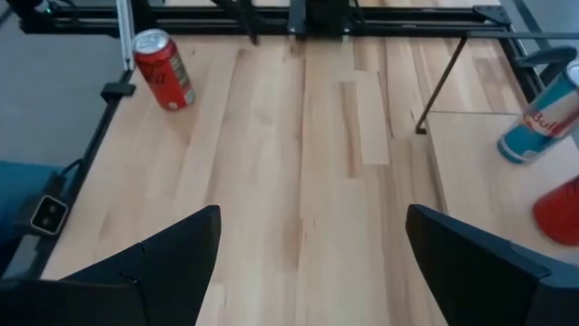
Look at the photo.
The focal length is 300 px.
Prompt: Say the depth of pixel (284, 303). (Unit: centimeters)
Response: around 36.7 cm

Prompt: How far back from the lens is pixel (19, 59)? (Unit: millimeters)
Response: around 1842 mm

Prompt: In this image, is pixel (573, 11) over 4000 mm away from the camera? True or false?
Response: false

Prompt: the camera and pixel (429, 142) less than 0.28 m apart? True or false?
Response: false

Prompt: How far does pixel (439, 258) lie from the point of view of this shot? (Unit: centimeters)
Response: around 8.8 cm

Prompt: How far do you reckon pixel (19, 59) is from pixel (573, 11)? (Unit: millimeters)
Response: around 3548 mm

